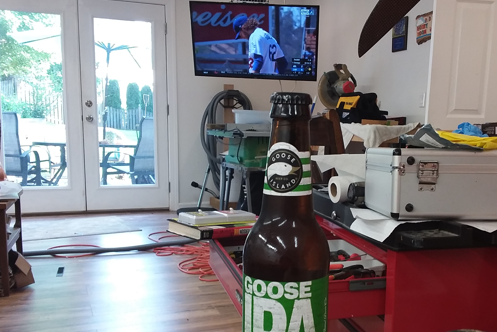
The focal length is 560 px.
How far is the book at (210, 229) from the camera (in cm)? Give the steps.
Opposite edges: (168, 228), (249, 232)
Physical size ≈ 22.2 cm
Size in pixels = √((249 - 168)² + (232 - 228)²) = 81 px
Depth = focal length · physical size / size in pixels = 560 · 22.2 / 81 = 153.5 cm
